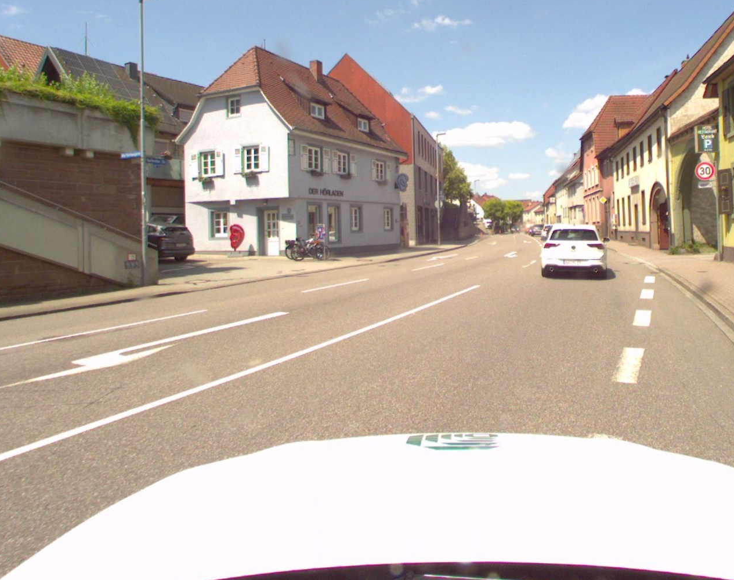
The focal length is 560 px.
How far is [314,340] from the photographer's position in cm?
773

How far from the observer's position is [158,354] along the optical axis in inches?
290

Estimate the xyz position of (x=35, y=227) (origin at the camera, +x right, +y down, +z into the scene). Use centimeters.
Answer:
(-769, -155, 1443)

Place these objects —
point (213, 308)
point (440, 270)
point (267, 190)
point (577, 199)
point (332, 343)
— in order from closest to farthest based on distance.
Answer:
point (332, 343)
point (213, 308)
point (440, 270)
point (267, 190)
point (577, 199)

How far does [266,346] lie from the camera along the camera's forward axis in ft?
24.7

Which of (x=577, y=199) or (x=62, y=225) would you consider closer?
(x=62, y=225)

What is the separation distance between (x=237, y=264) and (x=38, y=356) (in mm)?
16061

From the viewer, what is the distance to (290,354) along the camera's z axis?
690 centimetres

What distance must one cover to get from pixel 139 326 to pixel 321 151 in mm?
18937

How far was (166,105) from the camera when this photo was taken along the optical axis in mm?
36111

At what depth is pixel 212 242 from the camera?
93.5 ft

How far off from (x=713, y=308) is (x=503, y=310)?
3515 millimetres

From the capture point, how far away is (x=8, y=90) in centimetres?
1611

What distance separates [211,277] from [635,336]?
14.9 metres

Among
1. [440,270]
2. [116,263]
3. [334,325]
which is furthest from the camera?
[440,270]

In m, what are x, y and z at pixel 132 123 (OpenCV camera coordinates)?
(-7.49, -5.42, 19.03)

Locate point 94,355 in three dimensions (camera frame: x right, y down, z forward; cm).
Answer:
(-321, 73, 746)

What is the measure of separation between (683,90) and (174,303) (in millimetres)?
20864

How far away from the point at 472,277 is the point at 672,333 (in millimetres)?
8429

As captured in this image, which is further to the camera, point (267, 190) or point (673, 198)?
point (267, 190)

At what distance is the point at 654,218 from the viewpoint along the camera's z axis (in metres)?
26.1

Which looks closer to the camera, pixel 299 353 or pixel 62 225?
pixel 299 353

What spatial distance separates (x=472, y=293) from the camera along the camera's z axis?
12042mm
